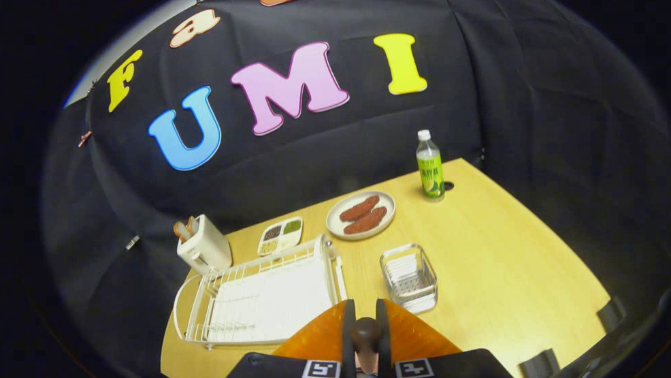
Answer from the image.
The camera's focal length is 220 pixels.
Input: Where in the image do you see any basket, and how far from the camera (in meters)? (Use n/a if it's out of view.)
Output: (409, 278), 0.352 m
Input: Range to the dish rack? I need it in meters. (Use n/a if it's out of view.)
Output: 0.464
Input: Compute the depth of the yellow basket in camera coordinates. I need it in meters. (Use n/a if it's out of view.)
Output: n/a
